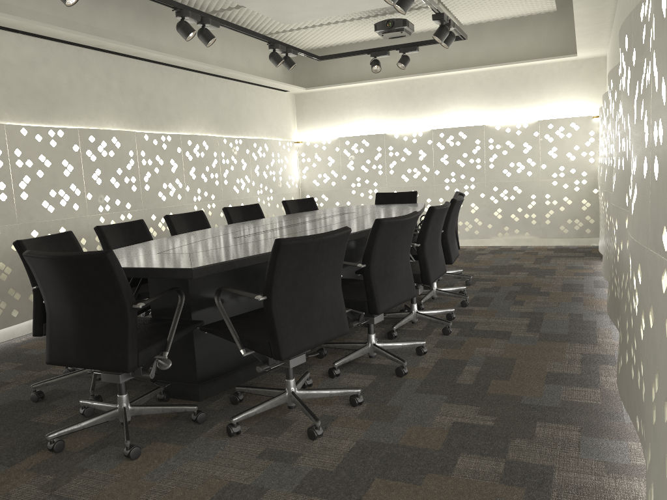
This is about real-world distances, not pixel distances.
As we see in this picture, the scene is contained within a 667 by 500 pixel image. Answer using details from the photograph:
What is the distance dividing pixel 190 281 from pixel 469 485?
4.59 ft

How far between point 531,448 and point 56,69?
399 cm

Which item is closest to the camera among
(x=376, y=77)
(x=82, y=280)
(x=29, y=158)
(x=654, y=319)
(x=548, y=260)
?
(x=654, y=319)

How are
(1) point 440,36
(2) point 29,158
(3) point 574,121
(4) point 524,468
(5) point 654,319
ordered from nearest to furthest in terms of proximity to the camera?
1. (5) point 654,319
2. (4) point 524,468
3. (2) point 29,158
4. (1) point 440,36
5. (3) point 574,121

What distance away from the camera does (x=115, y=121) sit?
15.4ft

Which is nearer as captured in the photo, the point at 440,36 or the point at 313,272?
the point at 313,272

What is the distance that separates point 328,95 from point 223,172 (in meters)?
2.13

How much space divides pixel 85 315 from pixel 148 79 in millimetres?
3509

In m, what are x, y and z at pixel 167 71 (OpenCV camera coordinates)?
(-1.52, -1.63, 5.27)

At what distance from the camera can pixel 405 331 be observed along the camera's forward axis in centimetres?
347

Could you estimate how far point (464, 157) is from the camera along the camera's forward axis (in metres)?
6.70

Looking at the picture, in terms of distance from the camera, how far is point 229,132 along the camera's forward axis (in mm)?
6197

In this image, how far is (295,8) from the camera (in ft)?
13.6

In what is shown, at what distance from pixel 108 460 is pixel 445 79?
587 cm

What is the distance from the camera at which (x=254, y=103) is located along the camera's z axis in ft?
21.8

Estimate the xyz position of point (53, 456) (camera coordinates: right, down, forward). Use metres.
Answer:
(-1.03, 0.76, 2.12)

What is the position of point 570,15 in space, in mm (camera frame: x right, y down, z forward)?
(2539, -2504, 6177)

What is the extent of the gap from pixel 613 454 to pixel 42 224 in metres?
3.68

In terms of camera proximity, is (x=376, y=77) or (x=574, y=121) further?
(x=376, y=77)

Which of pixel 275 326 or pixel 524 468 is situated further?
pixel 275 326

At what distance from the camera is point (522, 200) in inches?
256

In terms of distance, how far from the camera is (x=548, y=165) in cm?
636

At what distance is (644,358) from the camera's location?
1.40 meters
